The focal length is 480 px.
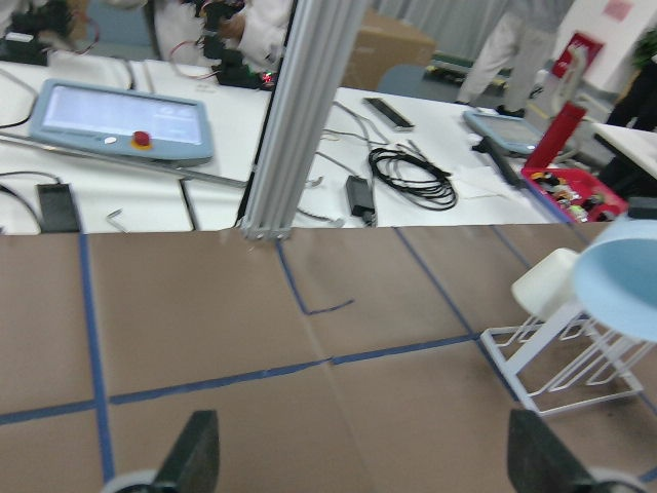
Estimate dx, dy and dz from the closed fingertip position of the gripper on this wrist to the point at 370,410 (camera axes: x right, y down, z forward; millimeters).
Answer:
(32, 125, 378)

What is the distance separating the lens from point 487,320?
718 millimetres

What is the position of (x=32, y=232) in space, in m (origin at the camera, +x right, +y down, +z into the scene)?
(-0.388, -0.021, 0.616)

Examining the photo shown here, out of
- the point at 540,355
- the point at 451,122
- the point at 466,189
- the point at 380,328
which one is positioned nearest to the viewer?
the point at 380,328

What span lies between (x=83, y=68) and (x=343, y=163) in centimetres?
58.6

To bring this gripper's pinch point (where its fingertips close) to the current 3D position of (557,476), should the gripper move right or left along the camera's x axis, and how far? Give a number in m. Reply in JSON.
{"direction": "right", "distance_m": 0.042}

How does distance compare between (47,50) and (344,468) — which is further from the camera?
(47,50)

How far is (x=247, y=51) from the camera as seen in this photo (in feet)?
4.639

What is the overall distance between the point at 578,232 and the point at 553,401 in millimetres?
520

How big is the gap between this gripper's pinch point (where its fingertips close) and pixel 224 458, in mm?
339

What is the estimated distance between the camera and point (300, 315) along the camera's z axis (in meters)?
0.606

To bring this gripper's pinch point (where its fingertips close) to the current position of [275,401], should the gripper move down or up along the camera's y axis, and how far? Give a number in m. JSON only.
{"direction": "down", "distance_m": 0.106}

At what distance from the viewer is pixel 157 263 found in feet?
1.934

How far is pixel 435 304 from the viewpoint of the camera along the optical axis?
0.708m

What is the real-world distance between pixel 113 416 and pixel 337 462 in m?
0.221

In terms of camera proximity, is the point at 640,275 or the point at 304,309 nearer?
the point at 640,275

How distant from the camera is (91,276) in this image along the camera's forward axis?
1.788 ft

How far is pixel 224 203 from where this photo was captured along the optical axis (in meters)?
0.828

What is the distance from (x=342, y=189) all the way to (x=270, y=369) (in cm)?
53.3

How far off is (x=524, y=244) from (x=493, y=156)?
49.1 cm

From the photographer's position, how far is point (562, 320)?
0.568 meters

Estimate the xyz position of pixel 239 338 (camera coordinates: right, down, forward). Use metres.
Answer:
(-0.106, 0.104, 0.551)

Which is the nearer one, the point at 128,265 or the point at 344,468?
the point at 344,468

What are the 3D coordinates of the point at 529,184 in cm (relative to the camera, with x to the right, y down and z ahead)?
(52.5, -17.0, 126.3)

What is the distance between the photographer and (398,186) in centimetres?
106.3

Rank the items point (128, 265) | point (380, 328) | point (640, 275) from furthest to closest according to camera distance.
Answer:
1. point (380, 328)
2. point (128, 265)
3. point (640, 275)

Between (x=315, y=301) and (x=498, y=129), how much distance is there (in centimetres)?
110.3
